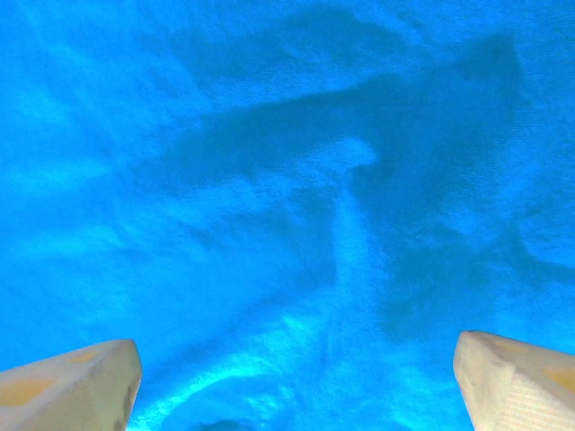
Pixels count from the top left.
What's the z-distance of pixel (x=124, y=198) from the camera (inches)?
5.3 inches

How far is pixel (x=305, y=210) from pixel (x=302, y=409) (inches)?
3.0 inches

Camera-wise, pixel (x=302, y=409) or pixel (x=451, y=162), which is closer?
pixel (x=451, y=162)

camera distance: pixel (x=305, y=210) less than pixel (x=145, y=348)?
yes

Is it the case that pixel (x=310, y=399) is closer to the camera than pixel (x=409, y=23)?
no

